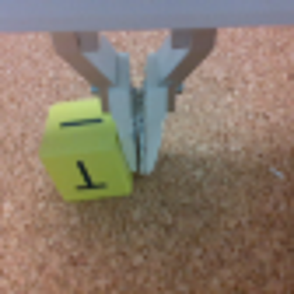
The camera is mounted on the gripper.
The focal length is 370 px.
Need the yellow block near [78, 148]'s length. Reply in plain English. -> From one end to the other, the yellow block near [78, 148] is roughly 4.8 cm.
